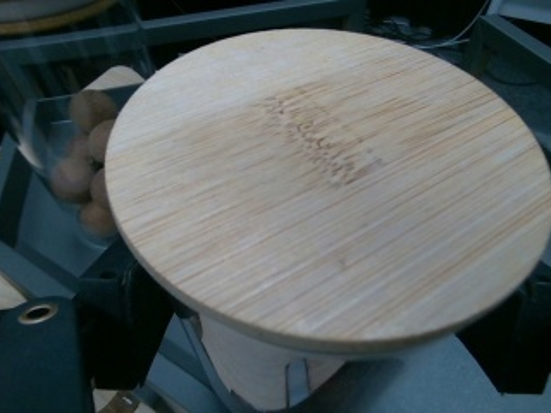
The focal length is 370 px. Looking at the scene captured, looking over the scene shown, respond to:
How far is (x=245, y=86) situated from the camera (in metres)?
0.061

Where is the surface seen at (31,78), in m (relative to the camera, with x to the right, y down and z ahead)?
(-0.079, -0.042, 0.120)

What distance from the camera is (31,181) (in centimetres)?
22.2

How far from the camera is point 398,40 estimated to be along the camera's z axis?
1777 millimetres

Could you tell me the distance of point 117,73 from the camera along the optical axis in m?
0.131

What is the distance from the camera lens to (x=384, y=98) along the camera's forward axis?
6.0cm

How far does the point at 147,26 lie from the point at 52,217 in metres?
0.135

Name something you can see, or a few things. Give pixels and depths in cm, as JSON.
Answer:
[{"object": "round bamboo lid", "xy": [329, 184], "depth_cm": 4.9}]

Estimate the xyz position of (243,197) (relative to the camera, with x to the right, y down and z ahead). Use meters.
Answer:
(-0.004, -0.001, 0.047)

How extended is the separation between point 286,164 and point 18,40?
109 millimetres

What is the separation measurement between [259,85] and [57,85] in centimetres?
9.5

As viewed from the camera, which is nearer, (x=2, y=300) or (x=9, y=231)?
(x=9, y=231)

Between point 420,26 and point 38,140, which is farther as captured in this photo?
point 420,26

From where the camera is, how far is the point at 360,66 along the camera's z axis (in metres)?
0.065

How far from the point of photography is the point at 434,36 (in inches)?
70.05

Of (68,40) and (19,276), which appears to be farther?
(19,276)

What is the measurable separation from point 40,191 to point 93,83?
12.3 cm

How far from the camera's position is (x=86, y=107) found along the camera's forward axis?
0.131 m
